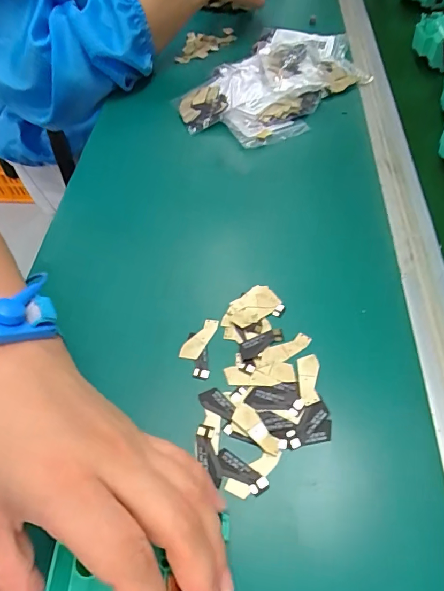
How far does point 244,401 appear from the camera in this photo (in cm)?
27.2

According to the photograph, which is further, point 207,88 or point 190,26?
point 190,26

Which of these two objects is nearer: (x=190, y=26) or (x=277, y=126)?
(x=277, y=126)

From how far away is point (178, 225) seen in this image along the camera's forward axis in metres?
0.62

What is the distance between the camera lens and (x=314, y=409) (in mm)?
267

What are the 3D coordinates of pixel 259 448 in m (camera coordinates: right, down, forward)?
(0.023, 0.095, 0.256)

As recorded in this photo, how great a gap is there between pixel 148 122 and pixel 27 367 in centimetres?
39.2

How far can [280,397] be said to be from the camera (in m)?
0.27

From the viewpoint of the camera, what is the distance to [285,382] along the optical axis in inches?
10.98

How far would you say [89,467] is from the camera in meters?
0.17

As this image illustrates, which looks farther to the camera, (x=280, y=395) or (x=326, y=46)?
(x=326, y=46)

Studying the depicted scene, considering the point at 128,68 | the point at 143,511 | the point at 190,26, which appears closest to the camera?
the point at 143,511

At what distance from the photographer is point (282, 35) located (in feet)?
1.89

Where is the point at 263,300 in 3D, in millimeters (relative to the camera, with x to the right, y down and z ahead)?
(33, 4, 321)

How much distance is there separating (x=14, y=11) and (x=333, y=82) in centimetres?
39.0

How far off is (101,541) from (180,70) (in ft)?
1.89

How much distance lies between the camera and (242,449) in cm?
25.7

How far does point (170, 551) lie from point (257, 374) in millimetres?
133

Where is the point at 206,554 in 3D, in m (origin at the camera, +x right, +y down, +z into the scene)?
(-0.007, 0.110, 0.174)

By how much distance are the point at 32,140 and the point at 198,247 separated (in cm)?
32.5

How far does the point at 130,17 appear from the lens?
1.652ft

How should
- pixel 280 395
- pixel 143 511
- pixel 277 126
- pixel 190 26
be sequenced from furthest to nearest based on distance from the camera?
pixel 190 26, pixel 277 126, pixel 280 395, pixel 143 511

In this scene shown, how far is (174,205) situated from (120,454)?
0.47m
